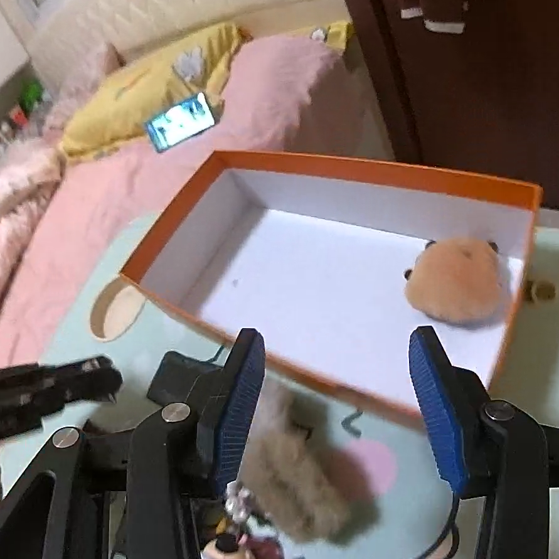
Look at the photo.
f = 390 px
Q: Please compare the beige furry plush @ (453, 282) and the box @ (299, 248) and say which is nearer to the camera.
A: The beige furry plush
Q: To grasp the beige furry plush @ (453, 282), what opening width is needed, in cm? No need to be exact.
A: Around 6 cm
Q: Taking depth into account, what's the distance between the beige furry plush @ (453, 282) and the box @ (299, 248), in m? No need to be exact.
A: Around 0.13 m
